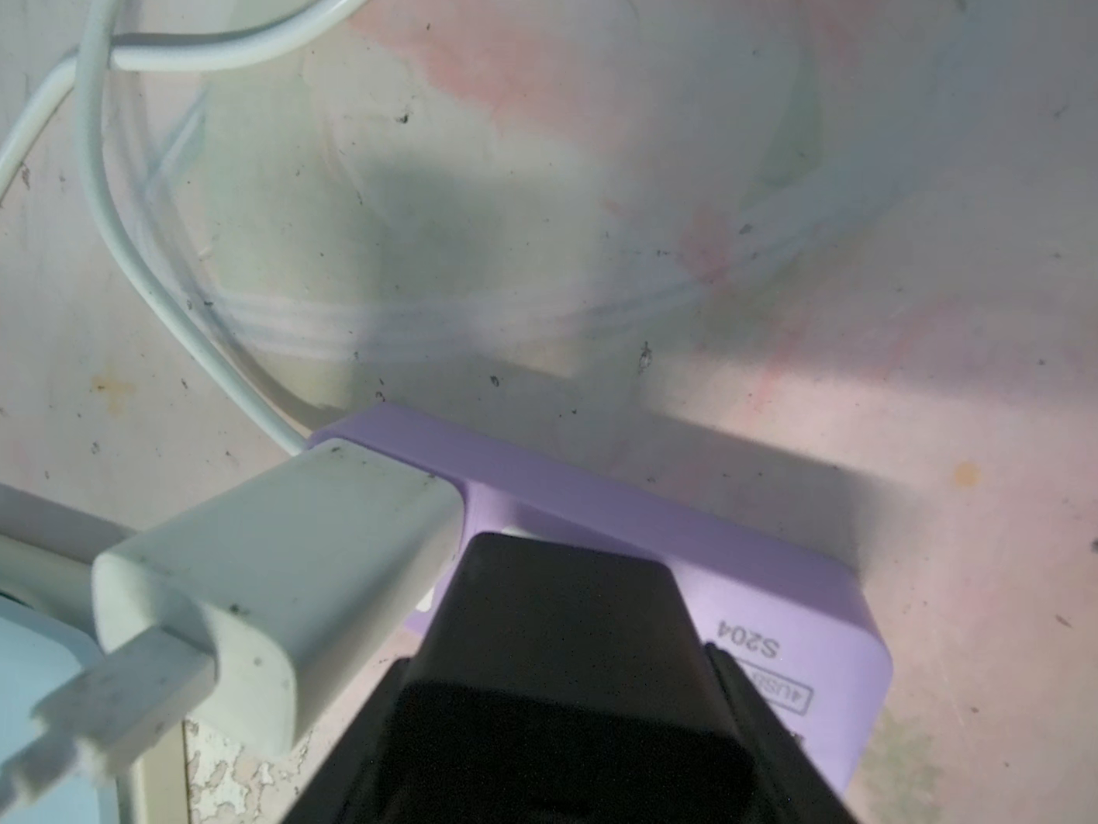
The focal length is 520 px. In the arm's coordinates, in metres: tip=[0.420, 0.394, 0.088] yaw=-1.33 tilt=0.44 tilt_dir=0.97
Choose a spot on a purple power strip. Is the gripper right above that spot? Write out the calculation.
Purple power strip: pixel (775, 602)
Where the gripper would land: (617, 519)
Error right in the image ≈ 0.042 m
Error up in the image ≈ -0.002 m
Image right, in the arm's axes = (cos(yaw), sin(yaw)) = (cos(-1.33), sin(-1.33)) = (0.238, -0.971)
Image up, in the arm's axes = (-sin(yaw), cos(yaw)) = (0.971, 0.238)
Move = error right × image right + error up × image up = 0.042 × (0.238, -0.971) + (-0.002) × (0.971, 0.238) = (0.008, -0.041) m
Target = tip + move = (0.420, 0.394) + (0.008, -0.041) = (0.428, 0.353) m
Length of the move = √(0.008² + (-0.041)²) = 0.042 m
Lined up (within 0.02 m)? 0.042 ≥ 0.02, so no
